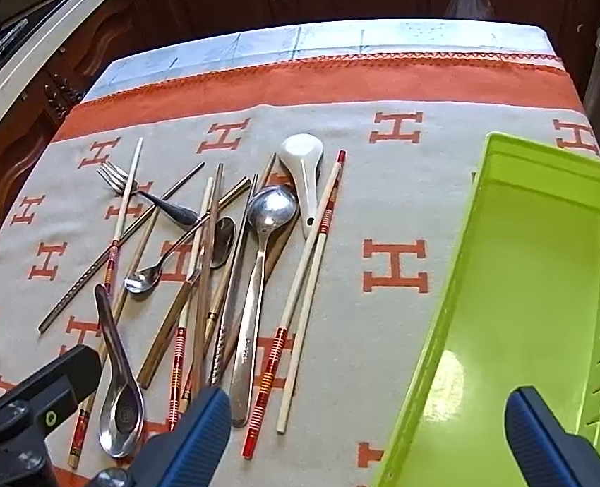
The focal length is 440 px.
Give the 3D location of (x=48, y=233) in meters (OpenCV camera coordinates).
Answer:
(-0.281, -0.016, 0.421)

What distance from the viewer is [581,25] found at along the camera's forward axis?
787 millimetres

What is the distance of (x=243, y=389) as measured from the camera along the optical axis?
27.2 cm

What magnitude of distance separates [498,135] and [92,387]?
0.30 metres

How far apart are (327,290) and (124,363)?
16.1cm

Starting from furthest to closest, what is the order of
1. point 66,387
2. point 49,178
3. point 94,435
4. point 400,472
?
point 49,178
point 94,435
point 400,472
point 66,387

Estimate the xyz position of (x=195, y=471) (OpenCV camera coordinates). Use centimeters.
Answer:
(-2.8, 5.5, 9.4)

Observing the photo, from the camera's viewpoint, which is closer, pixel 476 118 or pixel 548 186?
pixel 548 186

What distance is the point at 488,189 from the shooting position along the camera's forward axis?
317 mm

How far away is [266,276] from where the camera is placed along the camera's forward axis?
32.0cm

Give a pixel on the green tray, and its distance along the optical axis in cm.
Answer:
(514,326), 25.3 cm

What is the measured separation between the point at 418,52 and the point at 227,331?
372 mm

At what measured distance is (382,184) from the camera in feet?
1.14

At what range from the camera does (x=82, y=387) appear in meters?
0.14

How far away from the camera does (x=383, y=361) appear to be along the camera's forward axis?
264mm

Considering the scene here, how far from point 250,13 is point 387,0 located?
318 mm

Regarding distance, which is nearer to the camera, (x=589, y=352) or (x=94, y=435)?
(x=589, y=352)

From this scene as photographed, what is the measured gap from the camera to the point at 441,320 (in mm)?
237
